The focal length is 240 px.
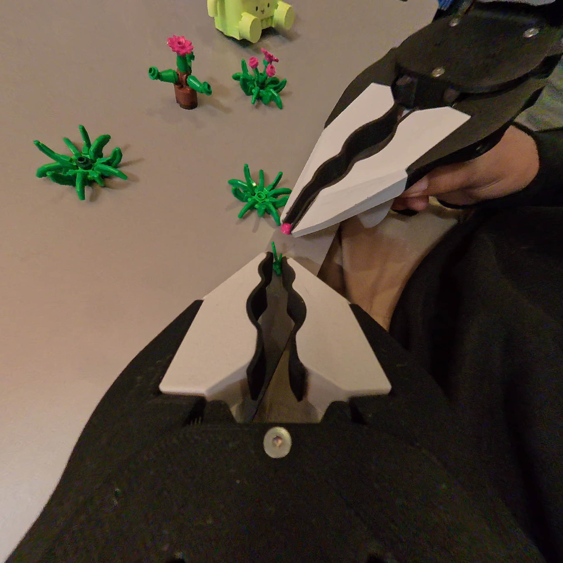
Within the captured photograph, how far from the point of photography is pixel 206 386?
0.213 ft

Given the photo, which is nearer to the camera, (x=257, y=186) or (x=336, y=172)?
(x=336, y=172)

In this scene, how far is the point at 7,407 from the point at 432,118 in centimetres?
24.2

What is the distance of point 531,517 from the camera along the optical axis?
0.105m

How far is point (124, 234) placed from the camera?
0.461 feet

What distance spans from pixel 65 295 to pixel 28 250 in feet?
0.105

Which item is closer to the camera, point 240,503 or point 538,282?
point 240,503

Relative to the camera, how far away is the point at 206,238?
0.501ft

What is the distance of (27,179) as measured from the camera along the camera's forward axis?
0.136 m

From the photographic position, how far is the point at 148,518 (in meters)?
0.040

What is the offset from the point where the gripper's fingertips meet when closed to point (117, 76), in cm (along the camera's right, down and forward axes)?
(-12.1, -13.7, 2.2)

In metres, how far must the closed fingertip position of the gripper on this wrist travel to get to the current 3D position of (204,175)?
0.083

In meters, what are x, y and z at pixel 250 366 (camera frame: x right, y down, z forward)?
(-0.009, 0.025, 0.070)

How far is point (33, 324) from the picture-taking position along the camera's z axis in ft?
0.379

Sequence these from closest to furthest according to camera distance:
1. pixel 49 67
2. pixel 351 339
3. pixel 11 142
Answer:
pixel 351 339, pixel 11 142, pixel 49 67

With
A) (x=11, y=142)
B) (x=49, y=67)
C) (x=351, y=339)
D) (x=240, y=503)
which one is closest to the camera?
(x=240, y=503)

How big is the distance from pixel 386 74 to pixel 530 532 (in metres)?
0.245

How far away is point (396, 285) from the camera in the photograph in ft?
0.645

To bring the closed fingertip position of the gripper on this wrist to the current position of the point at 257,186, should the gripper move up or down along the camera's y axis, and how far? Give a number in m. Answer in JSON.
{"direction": "up", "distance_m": 0.054}

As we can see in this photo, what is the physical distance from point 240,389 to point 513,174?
8.53 inches

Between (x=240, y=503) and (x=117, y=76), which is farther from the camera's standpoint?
(x=117, y=76)

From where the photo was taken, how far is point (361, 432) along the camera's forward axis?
5.2 centimetres

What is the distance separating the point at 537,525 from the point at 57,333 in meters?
0.237

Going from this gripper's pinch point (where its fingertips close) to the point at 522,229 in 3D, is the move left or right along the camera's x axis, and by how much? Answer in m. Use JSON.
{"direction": "right", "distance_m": 0.183}

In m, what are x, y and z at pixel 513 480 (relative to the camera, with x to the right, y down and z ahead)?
(0.108, 0.093, 0.110)

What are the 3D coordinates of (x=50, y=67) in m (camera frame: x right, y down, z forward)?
(-0.159, -0.147, 0.163)

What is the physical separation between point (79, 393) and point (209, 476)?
0.106m
